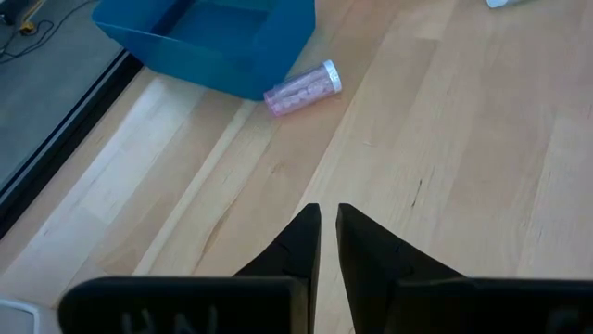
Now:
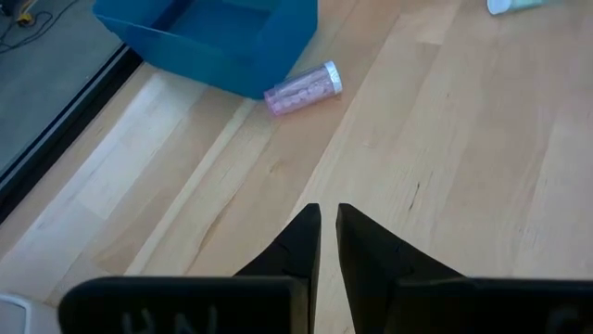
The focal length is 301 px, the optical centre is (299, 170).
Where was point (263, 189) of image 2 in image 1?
[265, 191]
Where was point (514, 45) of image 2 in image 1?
[514, 39]
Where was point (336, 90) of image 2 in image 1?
[336, 89]
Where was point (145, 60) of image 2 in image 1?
[145, 65]
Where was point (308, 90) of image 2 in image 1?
[307, 90]
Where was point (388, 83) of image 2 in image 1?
[388, 81]
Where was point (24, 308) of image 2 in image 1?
[32, 314]
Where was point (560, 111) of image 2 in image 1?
[562, 104]
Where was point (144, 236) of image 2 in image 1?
[148, 240]
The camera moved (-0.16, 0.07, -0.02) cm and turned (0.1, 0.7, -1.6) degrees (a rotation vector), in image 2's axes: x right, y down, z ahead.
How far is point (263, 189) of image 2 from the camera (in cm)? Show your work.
Same point in image 1: (265, 191)
Lens distortion: small
With the camera's turn undone = (265, 191) rotated by (-0.1, -0.7, 1.6) degrees = (261, 191)
Parallax in x = 261 - 263 = -2 px, too small to triangulate
Depth ≈ 23.2 cm
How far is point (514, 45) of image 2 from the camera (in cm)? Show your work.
Same point in image 1: (514, 39)
Lens distortion: small
With the camera's turn undone = (514, 39) rotated by (-0.1, -0.7, 1.6) degrees = (512, 47)
Parallax in x = 512 - 514 = -2 px, too small to triangulate
Depth ≈ 24.7 cm
